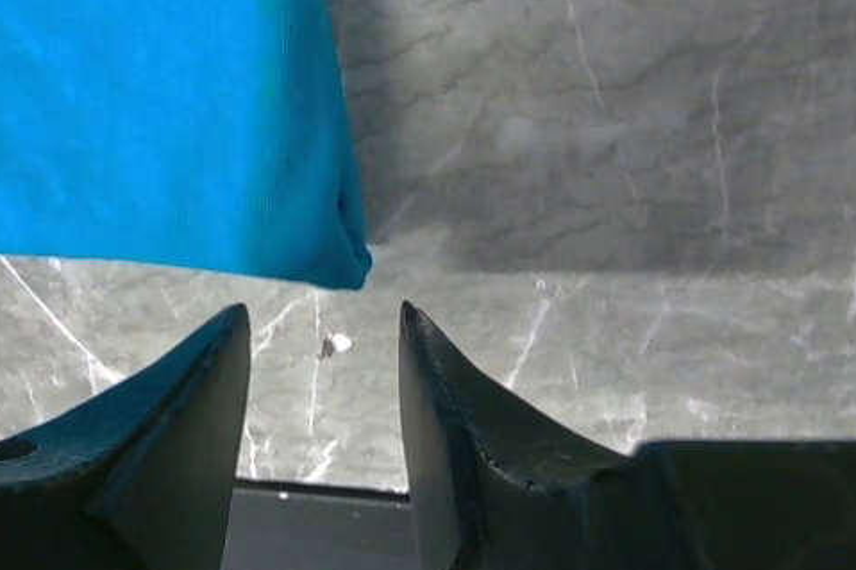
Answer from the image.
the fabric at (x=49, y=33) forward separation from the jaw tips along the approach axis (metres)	0.028
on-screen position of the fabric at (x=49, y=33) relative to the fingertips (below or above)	above
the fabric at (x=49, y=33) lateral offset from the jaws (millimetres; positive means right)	-49
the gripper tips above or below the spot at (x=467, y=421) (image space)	above
